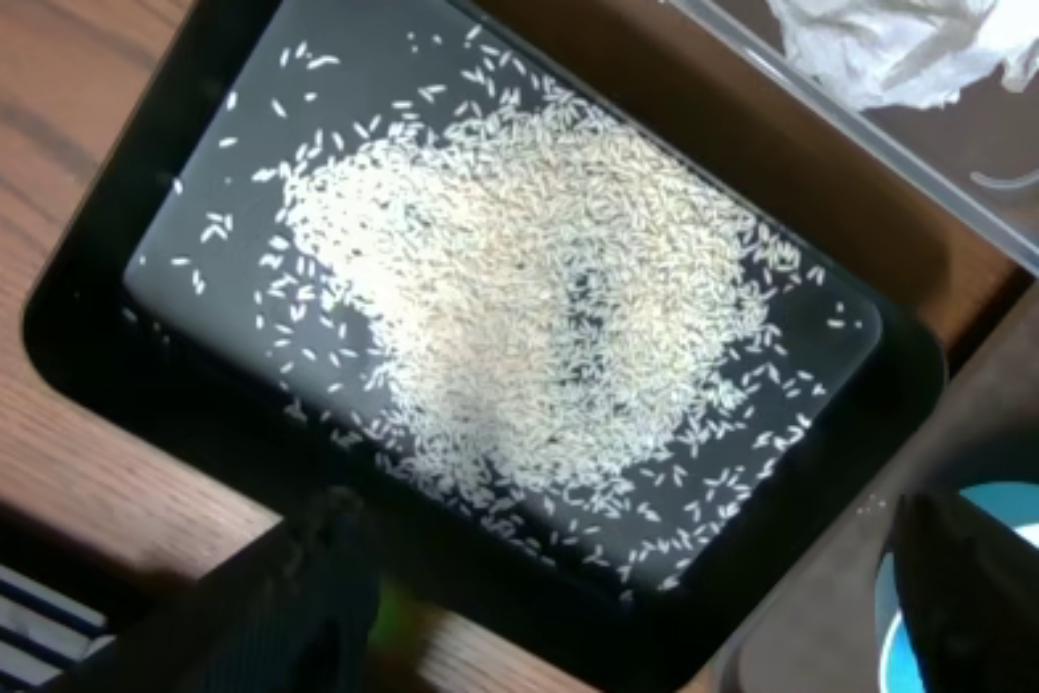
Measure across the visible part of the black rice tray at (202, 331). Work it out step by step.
True size ~ 28.2 cm
Edges: (139, 108), (786, 566)
Size in pixels = sqrt((786 - 139)**2 + (566 - 108)**2) = 793 px
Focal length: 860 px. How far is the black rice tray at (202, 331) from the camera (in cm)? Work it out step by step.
Depth = focal length * true size / size in pixels = 860 * 28.2 / 793 = 30.6 cm
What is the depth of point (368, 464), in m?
0.338
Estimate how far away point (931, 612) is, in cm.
8.6
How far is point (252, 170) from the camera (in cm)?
30.3
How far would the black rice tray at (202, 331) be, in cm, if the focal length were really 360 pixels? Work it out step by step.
Depth = focal length * true size / size in pixels = 360 * 28.2 / 793 = 12.8 cm
